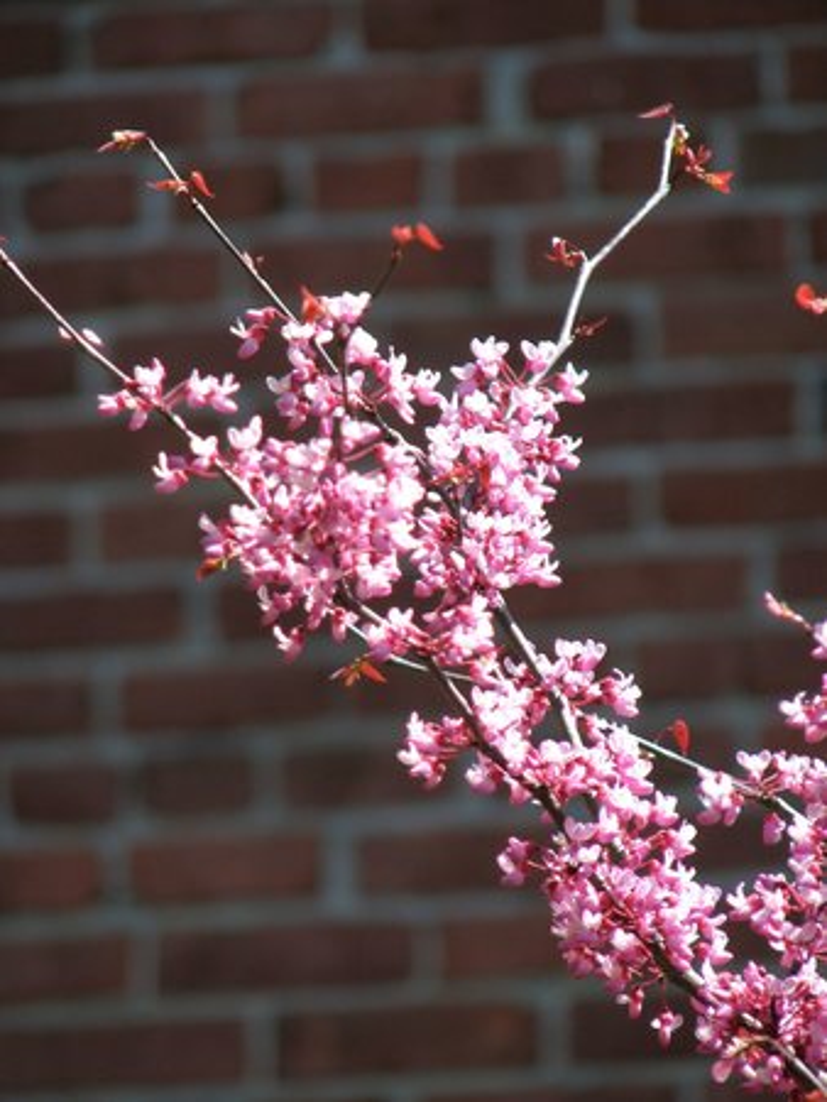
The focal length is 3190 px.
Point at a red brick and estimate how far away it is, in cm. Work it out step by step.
Location: (676, 248)
Endpoints: (527, 253), (784, 241)
Span in pixels = sqrt((784 - 527)^2 + (253 - 241)^2) = 257 px
Actual span ≈ 20.3 cm
Distance = focal length * actual span / span in pixels = 3190 * 20.3 / 257 = 252.0 cm
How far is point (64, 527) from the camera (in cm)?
253.3
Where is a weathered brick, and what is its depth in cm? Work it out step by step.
Location: (407, 1039)
Endpoints: (280, 1046), (534, 1032)
Span in pixels = sqrt((534 - 280)^2 + (1046 - 1032)^2) = 254 px
Actual span ≈ 19.7 cm
Distance = focal length * actual span / span in pixels = 3190 * 19.7 / 254 = 247.4 cm
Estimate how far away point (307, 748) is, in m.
2.499
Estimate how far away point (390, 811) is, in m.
2.487
